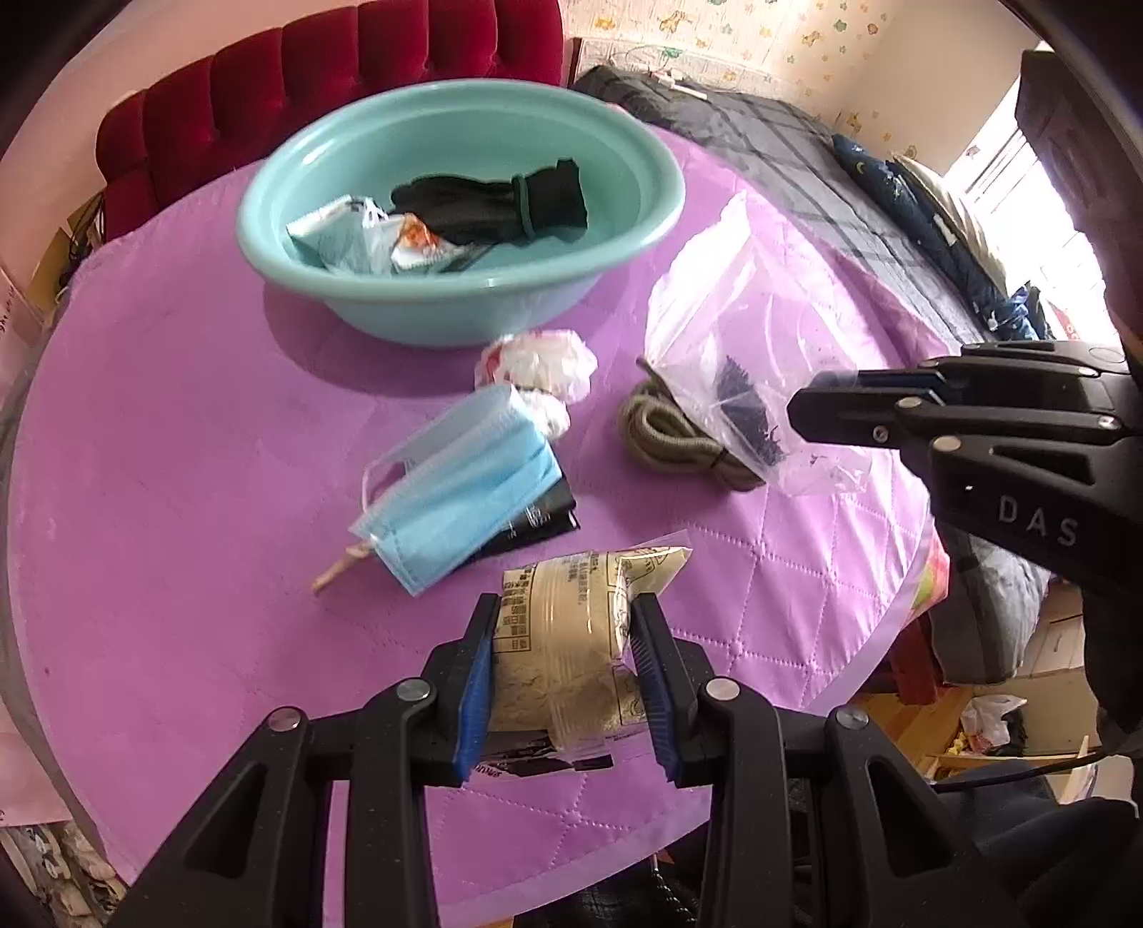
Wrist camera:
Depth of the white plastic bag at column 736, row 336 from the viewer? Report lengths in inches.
5.6 inches
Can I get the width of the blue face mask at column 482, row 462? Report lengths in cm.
5.6 centimeters
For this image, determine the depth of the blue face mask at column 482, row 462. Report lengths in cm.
18.2 centimeters
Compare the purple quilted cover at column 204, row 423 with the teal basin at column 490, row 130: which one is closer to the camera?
The purple quilted cover
